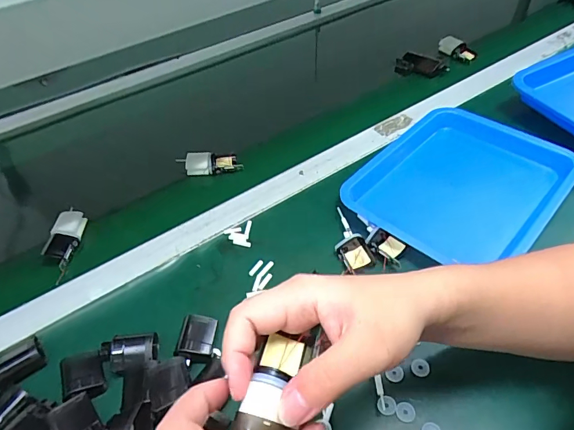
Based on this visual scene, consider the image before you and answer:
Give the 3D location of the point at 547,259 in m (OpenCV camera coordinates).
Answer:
(0.218, 0.038, 0.342)

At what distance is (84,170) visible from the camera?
1.162 m

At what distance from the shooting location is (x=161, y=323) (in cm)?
45.1

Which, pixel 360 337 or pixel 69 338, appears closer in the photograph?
pixel 360 337

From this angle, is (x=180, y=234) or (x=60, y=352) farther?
(x=180, y=234)

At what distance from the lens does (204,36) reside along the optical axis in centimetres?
77.6

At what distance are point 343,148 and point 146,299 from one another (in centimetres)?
36.3

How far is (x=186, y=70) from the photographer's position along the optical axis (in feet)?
2.926

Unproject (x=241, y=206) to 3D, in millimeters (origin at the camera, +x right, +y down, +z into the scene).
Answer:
(-64, -12, 569)

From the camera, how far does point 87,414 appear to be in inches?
14.75

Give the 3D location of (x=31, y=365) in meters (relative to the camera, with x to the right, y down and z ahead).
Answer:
(-0.261, 0.154, 0.416)

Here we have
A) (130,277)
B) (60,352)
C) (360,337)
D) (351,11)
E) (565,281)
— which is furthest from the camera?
(351,11)

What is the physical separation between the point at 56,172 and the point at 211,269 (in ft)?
2.752

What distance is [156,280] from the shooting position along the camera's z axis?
482 millimetres

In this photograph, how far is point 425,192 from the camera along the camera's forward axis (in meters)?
0.639

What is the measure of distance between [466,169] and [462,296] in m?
0.409

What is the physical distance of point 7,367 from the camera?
15.96 inches

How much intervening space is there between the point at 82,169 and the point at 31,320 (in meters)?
0.788

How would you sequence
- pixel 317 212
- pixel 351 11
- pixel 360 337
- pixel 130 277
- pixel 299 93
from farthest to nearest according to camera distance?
1. pixel 299 93
2. pixel 351 11
3. pixel 317 212
4. pixel 130 277
5. pixel 360 337

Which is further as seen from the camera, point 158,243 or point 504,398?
point 158,243

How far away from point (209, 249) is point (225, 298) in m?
0.077

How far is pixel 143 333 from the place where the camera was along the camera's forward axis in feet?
1.432

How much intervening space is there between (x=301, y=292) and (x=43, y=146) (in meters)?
1.007
